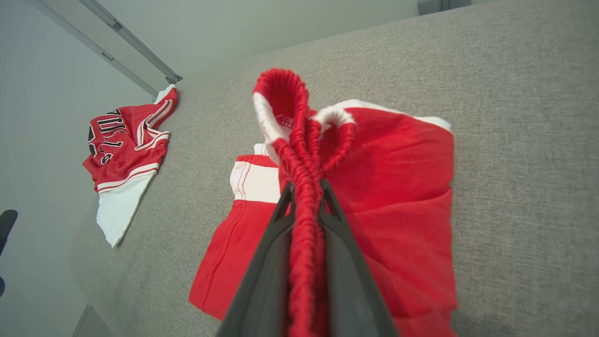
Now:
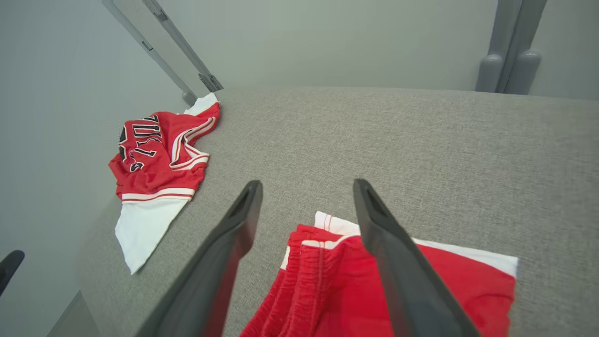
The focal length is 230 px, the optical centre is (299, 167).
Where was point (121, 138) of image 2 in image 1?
[90, 137]
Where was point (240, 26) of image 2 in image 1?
[191, 19]
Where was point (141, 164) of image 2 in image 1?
[110, 154]
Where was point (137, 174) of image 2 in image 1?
[108, 165]
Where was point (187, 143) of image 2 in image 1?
[150, 128]
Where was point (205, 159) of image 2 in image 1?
[165, 136]
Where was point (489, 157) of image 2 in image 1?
[397, 61]
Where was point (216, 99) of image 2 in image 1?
[173, 86]
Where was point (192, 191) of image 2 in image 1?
[156, 164]
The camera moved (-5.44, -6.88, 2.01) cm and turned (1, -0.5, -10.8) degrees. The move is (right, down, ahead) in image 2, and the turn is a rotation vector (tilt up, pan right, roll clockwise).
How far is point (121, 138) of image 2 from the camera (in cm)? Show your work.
Same point in image 1: (90, 137)
Lens distortion: too large to triangulate
Estimated depth: about 39.1 cm
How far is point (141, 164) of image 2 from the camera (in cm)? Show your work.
Same point in image 1: (110, 154)
Lens distortion: small
Without the rotation = (110, 154) rotated by (-1, 0.5, 10.8) degrees = (119, 123)
Parallax in y = 123 - 164 = -41 px
Pixels from centre = 123 - 167 = -44 px
Depth = (focal length * move down - pixels from centre * move ahead) / parallax = (230 * (-6.88) - (-44) * 2.01) / (-41) = (-1582.4 - (-88.44)) / (-41) = -1493.96 / (-41) = 36.4 cm
